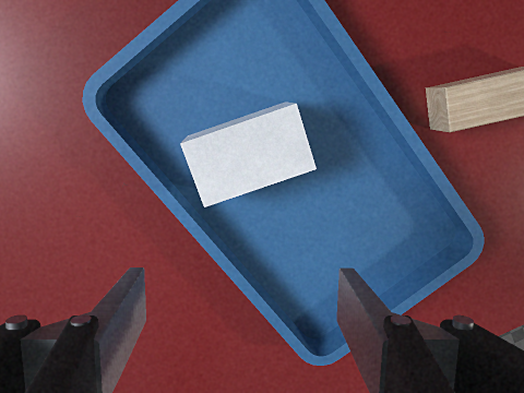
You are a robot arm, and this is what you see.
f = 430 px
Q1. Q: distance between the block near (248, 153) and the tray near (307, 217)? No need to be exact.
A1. 8 cm

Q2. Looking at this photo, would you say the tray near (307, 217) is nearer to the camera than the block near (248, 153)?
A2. no

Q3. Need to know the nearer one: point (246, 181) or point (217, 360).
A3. point (246, 181)

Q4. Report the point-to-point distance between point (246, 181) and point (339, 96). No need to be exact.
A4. 9 cm

